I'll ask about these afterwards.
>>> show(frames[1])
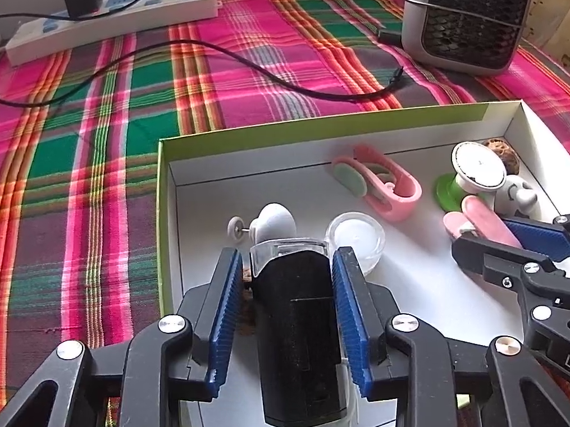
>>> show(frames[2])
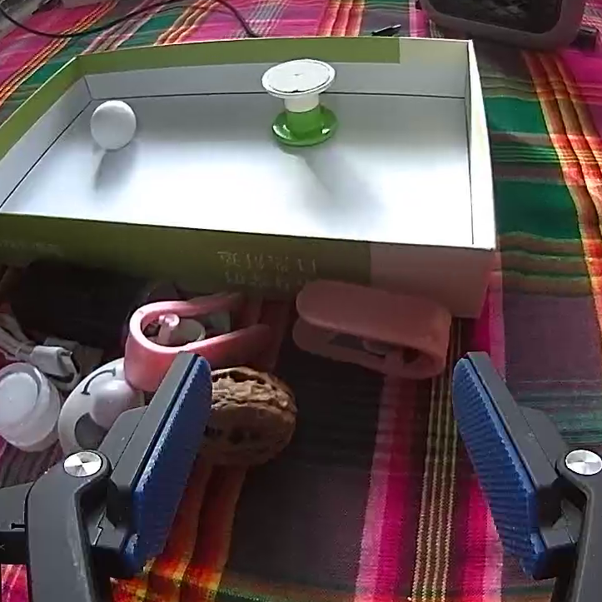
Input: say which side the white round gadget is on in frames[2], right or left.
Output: Left.
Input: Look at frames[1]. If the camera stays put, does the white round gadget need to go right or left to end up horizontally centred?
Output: Left.
